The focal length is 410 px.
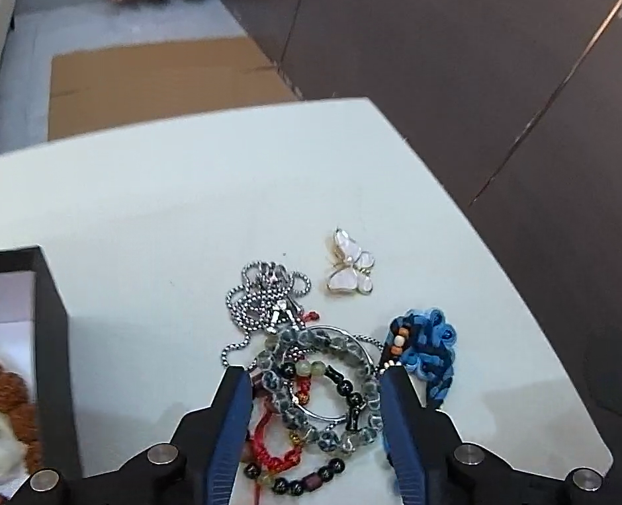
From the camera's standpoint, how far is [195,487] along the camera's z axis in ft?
0.223

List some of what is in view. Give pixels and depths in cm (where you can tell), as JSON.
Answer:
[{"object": "grey bead bracelet", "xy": [319, 387]}, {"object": "silver ball chain", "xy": [266, 298]}, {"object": "white butterfly brooch", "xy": [351, 264], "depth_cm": 24.1}, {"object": "red cord bracelet", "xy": [259, 448]}, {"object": "blue knotted bracelet", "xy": [424, 351]}, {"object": "white table", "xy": [149, 207], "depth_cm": 22.9}]

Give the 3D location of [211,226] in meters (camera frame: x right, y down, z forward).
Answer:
(-0.058, -0.016, 0.234)

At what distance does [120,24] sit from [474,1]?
120.1 centimetres

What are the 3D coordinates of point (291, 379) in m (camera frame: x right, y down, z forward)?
(-0.009, 0.061, 0.190)

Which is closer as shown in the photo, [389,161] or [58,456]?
[58,456]

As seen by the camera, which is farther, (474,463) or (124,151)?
(124,151)

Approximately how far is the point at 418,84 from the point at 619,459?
2.624 feet

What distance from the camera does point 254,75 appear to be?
1152 millimetres

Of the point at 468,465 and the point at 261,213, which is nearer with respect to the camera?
the point at 468,465

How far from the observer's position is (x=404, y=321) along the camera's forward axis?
0.210m

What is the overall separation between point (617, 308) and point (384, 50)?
0.672 meters

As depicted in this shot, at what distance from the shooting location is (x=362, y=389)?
19.8 cm

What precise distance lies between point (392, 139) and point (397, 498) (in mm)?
272

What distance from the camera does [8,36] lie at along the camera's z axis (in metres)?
1.007

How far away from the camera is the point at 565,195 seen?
53.4 centimetres

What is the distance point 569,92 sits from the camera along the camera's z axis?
48.2cm

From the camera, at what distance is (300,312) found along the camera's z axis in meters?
0.217
